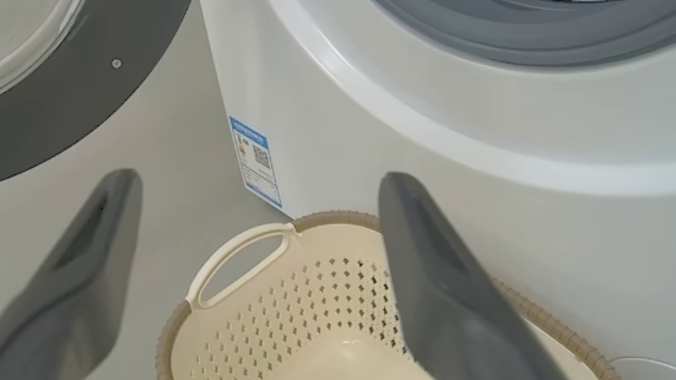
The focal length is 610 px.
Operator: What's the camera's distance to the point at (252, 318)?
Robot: 51.5 cm
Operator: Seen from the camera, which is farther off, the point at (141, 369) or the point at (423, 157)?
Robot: the point at (141, 369)
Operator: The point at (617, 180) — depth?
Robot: 37.5 cm
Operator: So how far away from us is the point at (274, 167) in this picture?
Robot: 64.5 cm
